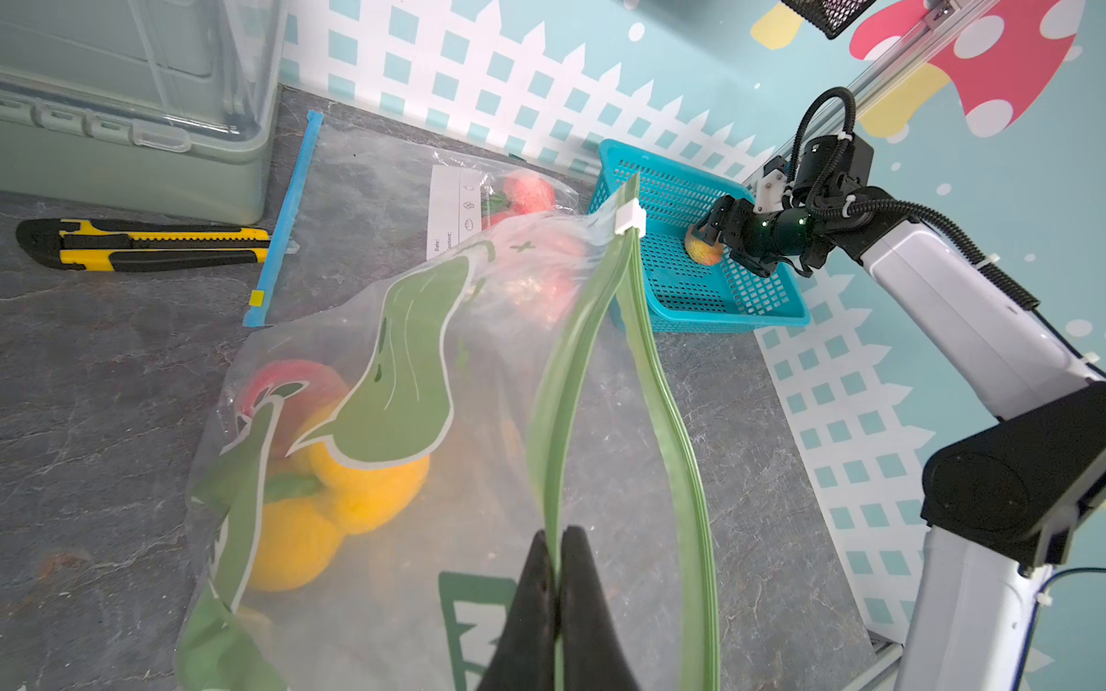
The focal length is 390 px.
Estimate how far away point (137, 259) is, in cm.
29.8
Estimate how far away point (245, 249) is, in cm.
33.8
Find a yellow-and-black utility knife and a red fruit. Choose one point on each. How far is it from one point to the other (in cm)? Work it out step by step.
Yellow-and-black utility knife: pixel (190, 246), depth ≈ 31.9 cm
Red fruit: pixel (531, 195), depth ≈ 46.8 cm
Gap across the image ≈ 28.7 cm
Depth gap = 46.8 − 31.9 = 14.9 cm
Distance = √(gap across the image² + depth gap²) = √(28.7² + 14.9²) = 32.3 cm
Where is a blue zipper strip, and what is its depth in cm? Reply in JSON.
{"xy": [255, 315], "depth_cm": 32.8}
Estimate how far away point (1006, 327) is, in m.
0.29
